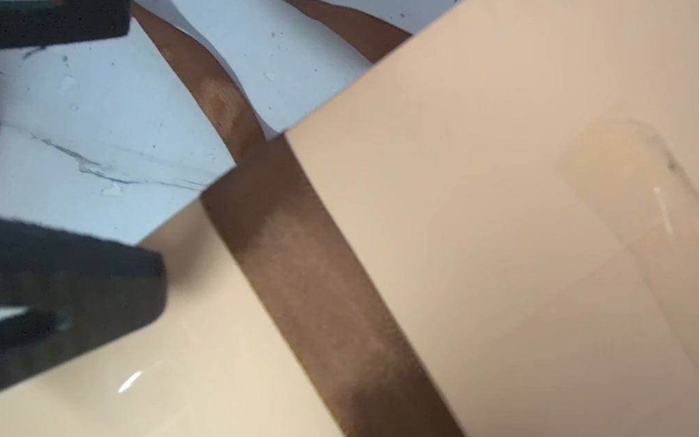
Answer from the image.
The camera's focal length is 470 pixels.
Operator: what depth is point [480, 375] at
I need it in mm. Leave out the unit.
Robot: 85
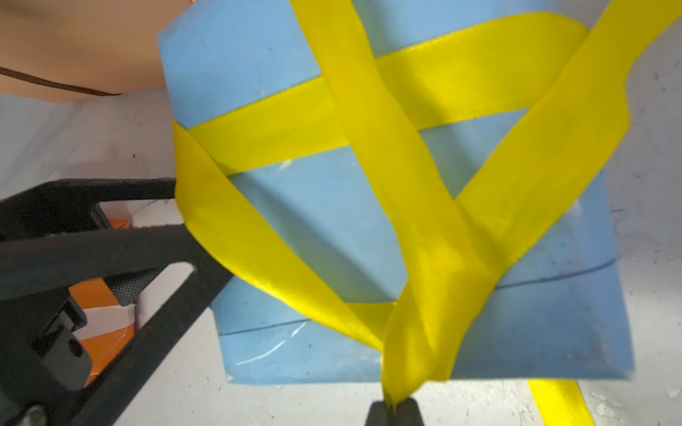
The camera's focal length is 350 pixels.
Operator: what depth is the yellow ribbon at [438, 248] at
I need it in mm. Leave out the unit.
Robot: 81
